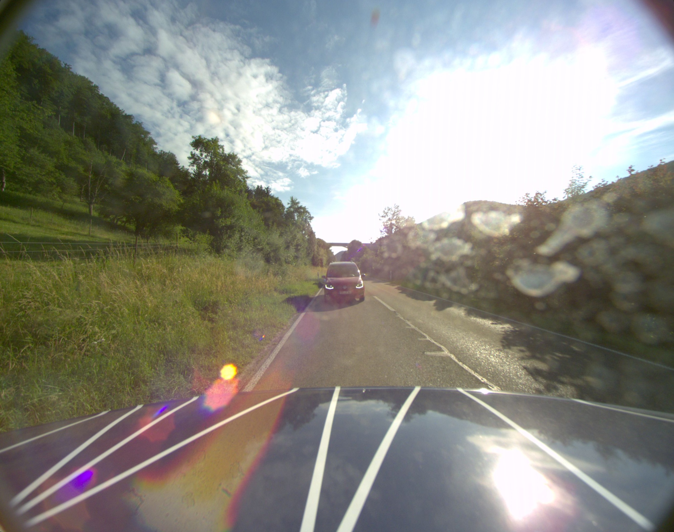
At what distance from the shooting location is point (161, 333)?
4099mm

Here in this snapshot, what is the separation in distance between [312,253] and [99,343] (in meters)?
46.5

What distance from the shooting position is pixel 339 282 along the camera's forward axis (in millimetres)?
10084

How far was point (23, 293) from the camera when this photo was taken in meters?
4.52

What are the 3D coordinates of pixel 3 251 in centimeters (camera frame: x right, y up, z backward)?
(-1197, 60, -846)

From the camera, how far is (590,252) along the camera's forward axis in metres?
7.90

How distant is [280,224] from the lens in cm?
2474

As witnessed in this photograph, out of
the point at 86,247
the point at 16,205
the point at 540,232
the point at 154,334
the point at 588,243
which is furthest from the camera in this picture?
the point at 16,205

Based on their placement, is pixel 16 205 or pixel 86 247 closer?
pixel 86 247

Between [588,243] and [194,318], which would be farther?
[588,243]

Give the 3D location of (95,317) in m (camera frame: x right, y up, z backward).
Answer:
(-4.00, -0.80, -3.91)

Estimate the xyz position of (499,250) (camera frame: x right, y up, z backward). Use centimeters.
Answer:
(703, 81, -1036)

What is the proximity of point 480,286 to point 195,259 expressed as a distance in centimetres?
1607

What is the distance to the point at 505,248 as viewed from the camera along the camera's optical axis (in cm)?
923

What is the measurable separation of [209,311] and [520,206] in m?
11.5

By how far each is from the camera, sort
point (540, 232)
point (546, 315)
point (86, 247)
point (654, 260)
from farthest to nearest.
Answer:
1. point (86, 247)
2. point (546, 315)
3. point (540, 232)
4. point (654, 260)

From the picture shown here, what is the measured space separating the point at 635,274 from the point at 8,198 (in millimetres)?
44789

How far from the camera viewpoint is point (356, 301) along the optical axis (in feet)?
36.1

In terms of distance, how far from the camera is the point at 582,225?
27.0ft

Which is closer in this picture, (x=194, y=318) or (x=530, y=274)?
(x=194, y=318)

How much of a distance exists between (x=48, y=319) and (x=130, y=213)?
3591 centimetres

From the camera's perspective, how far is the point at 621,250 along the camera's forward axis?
6.44 m

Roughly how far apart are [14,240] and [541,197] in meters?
21.6
